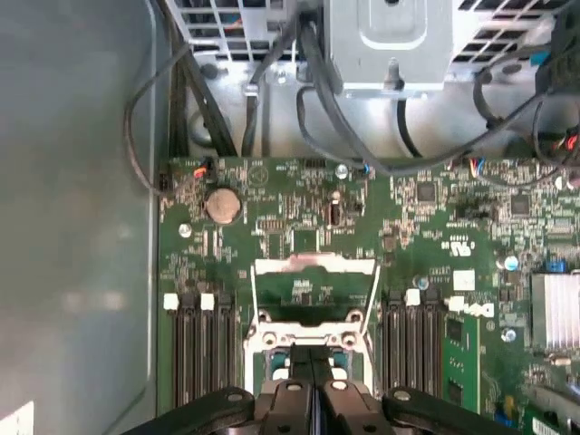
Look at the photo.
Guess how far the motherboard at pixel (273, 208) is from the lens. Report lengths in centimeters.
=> 21.8 cm
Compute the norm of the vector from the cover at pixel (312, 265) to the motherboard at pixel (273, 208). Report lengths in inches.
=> 1.6 in
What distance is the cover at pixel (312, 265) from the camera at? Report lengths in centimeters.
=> 21.6 cm
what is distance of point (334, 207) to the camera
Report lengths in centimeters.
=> 20.5 cm
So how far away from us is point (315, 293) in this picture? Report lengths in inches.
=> 8.5 in
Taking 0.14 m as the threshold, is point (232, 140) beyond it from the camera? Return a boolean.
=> true
